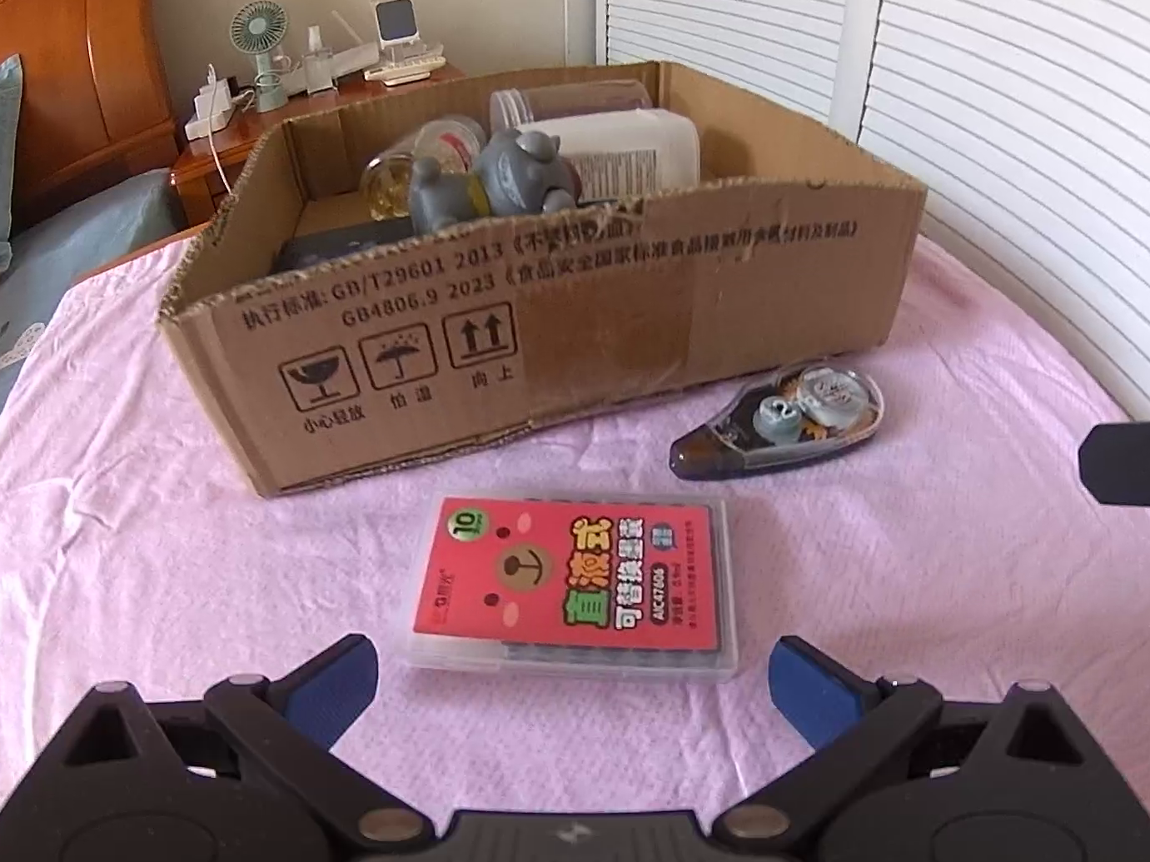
longest side of the red label at (531, 572): 0.077 m.
the red label at (531, 572) camera depth: 0.163 m.
farther from camera (the pink sheet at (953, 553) vs the wooden nightstand): The wooden nightstand.
